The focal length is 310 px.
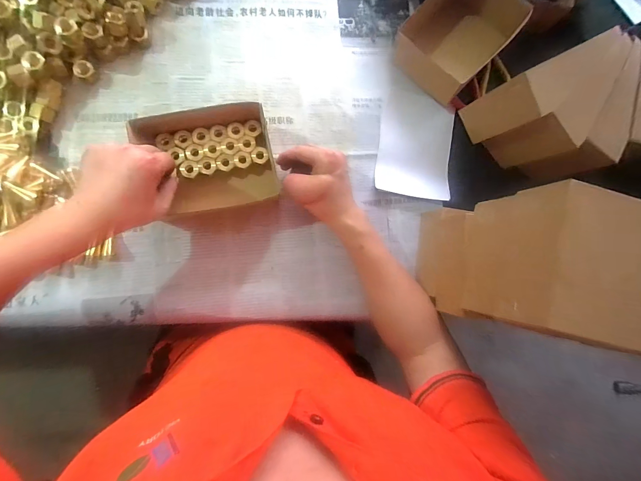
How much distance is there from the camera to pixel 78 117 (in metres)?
0.400

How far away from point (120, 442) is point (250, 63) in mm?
448

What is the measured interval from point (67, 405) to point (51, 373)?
0.098 meters

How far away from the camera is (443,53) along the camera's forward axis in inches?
18.19

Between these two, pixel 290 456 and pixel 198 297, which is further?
pixel 198 297

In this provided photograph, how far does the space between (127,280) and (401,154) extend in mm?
408

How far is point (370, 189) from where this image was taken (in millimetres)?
451

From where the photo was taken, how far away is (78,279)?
39.0 cm

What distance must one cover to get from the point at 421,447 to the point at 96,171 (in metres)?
0.373

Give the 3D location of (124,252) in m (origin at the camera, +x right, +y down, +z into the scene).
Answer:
(-0.249, 0.015, 0.399)

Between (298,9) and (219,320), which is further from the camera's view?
(298,9)

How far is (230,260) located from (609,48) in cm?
51.8

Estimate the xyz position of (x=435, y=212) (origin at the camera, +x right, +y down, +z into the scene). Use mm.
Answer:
(153, -38, 419)

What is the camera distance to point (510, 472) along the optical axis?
0.804ft

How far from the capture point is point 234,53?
0.435 meters

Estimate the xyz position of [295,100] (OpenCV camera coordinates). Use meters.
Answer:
(-0.035, -0.197, 0.442)

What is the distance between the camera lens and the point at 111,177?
29.5cm

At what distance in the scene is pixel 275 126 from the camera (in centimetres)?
43.8

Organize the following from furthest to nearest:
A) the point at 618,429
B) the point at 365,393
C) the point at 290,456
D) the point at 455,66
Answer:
the point at 618,429 → the point at 455,66 → the point at 365,393 → the point at 290,456

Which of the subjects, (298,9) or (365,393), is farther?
(298,9)

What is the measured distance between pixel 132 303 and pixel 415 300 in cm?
35.7

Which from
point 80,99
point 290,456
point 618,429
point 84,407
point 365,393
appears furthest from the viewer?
point 618,429

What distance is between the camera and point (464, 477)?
234mm
